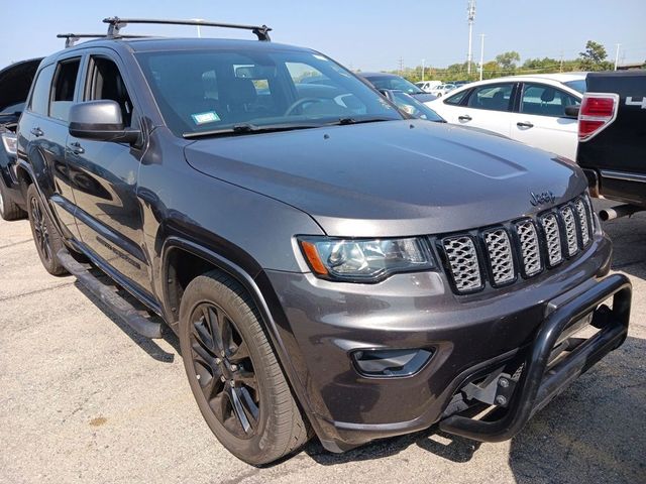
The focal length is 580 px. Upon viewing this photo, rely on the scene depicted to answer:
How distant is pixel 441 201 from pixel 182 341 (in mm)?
1461

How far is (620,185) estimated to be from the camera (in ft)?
14.3

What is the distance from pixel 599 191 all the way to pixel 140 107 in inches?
137

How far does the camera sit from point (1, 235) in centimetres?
707

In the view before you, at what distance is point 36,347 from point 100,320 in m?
0.48

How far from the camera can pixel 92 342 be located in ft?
12.6

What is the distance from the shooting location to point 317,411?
2080mm

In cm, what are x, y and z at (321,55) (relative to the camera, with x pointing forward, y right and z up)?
(407, -1, 131)

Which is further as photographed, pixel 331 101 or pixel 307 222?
pixel 331 101

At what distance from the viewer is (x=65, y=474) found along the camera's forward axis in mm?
2568

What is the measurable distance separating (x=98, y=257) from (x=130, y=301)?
555 mm

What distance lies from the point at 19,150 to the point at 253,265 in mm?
4059

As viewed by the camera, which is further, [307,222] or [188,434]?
[188,434]

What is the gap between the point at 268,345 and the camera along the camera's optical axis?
2.16 m

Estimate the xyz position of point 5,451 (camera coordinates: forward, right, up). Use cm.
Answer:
(275, -151, -100)

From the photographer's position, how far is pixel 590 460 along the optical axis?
2.46m

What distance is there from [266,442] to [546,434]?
1296 mm

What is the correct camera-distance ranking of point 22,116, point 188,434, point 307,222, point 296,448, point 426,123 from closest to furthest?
point 307,222 → point 296,448 → point 188,434 → point 426,123 → point 22,116

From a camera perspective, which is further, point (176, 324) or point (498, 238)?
point (176, 324)

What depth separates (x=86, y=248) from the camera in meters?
4.07

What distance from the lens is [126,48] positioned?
128 inches

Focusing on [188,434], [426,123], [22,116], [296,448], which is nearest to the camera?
[296,448]

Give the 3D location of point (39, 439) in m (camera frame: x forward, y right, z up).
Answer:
(2.83, -1.39, -0.97)
